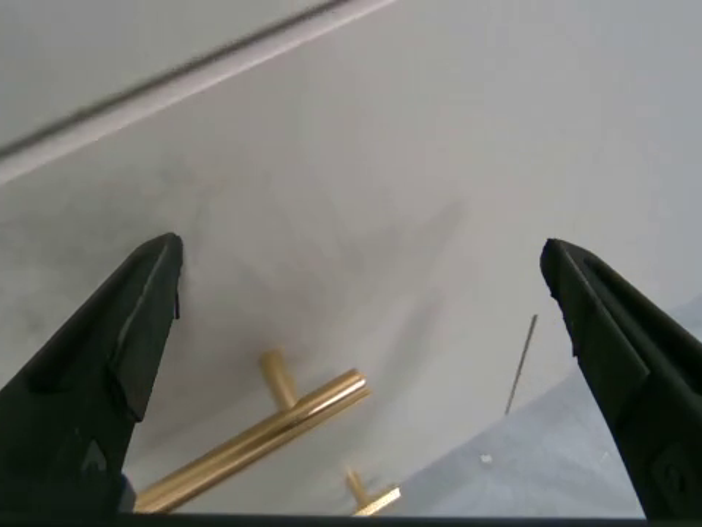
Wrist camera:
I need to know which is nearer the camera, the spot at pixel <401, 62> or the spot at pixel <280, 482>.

the spot at pixel <401, 62>

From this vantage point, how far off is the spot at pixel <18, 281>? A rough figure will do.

139 mm

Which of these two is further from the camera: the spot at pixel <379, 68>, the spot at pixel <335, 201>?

the spot at pixel <335, 201>

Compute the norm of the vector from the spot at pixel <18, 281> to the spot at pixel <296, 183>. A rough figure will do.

95 mm

